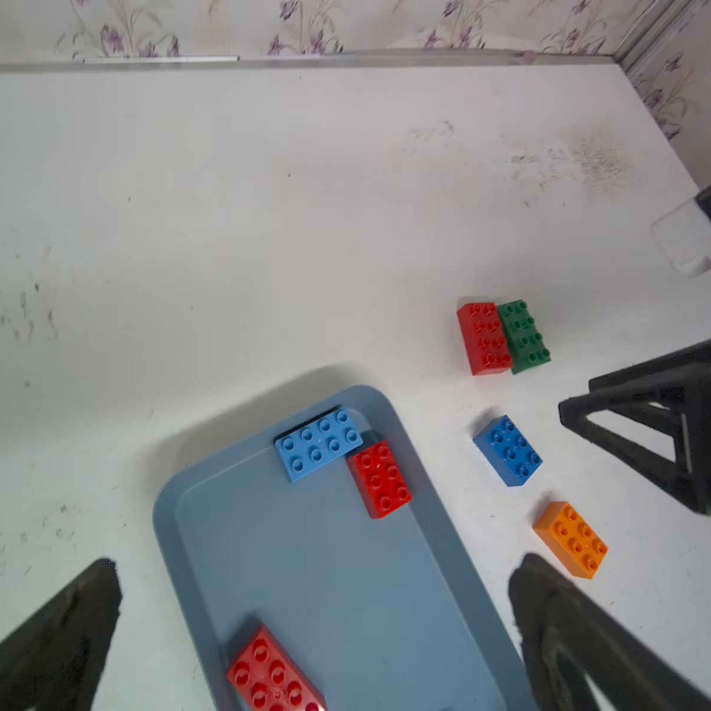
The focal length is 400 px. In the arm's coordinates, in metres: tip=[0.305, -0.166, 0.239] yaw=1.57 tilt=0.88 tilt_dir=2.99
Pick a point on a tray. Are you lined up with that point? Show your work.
Tray: pixel (281, 554)
Spot straight below the gripper: (264, 545)
Gap right in the image ≈ 0.012 m
Gap up in the image ≈ -0.005 m
Image right, in the arm's axes = (cos(yaw), sin(yaw)) = (cos(1.57), sin(1.57)) = (0.001, 1.000)
Image up, in the arm's axes = (-sin(yaw), cos(yaw)) = (-1.000, 0.001)
Move = gap right × image right + gap up × image up = 0.012 × (0.001, 1.000) + (-0.005) × (-1.000, 0.001) = (0.005, 0.012) m
Goal = tip + move = (0.305, -0.166) + (0.005, 0.012) = (0.310, -0.154) m
Length of the move = √(0.005² + 0.012²) = 0.013 m
Lined up (within 0.02 m)? 0.013 < 0.02, so yes
